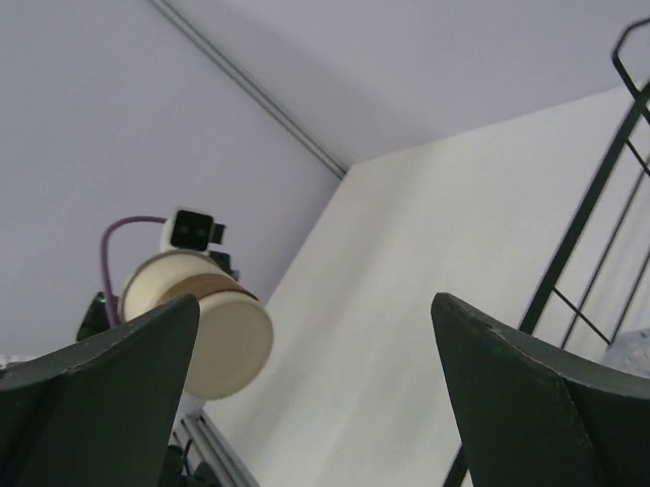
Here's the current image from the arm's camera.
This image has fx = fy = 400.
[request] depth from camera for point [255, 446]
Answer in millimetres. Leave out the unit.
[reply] 649
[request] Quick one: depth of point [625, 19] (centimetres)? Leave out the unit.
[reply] 47.8
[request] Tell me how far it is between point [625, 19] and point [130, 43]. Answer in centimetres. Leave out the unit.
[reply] 87.9
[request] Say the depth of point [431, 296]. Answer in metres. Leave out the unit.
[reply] 0.560
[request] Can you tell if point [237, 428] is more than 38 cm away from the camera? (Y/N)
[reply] Y
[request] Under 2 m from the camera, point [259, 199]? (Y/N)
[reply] Y
